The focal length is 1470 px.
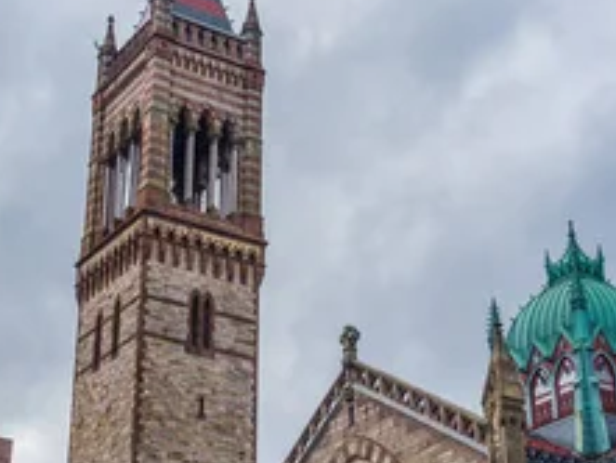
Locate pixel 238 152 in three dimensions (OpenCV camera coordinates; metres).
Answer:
(-3.22, -3.66, 67.74)

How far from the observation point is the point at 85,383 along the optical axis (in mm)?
63401

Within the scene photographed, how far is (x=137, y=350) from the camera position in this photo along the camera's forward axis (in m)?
59.5

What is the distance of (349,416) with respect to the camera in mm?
47946

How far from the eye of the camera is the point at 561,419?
54615mm

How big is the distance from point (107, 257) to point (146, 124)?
6.22 meters

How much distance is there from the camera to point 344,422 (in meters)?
48.1

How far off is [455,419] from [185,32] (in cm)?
3090

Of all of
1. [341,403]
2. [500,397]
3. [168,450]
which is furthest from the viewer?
[168,450]

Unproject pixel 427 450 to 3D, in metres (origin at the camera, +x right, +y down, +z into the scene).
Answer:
(3.55, 6.50, 43.64)

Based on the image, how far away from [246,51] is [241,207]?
8.45 metres

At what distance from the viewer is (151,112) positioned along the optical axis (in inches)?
2576

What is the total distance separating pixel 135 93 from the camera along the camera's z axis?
223 feet

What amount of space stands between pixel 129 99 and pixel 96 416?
614 inches

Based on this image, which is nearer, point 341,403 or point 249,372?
point 341,403

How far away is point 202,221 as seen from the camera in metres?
63.7

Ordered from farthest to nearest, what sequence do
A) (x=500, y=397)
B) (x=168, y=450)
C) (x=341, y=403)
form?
1. (x=168, y=450)
2. (x=341, y=403)
3. (x=500, y=397)

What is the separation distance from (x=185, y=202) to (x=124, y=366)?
862 centimetres

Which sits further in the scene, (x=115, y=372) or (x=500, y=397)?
(x=115, y=372)

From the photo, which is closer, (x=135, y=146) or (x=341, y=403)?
(x=341, y=403)

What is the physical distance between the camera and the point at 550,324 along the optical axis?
188ft

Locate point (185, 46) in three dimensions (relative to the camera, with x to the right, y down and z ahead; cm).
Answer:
(-567, -856, 6787)

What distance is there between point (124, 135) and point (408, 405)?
1074 inches
